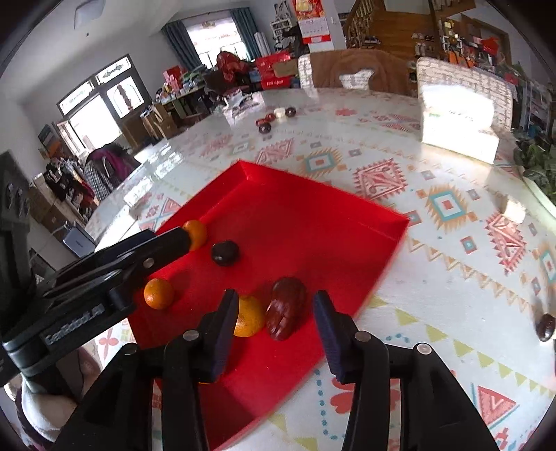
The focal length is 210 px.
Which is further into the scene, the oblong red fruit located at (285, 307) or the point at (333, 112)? the point at (333, 112)
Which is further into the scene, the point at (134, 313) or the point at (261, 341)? the point at (134, 313)
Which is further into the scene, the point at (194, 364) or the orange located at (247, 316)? the orange located at (247, 316)
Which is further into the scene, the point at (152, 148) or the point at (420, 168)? the point at (152, 148)
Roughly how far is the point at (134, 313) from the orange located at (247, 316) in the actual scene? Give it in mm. 145 millimeters
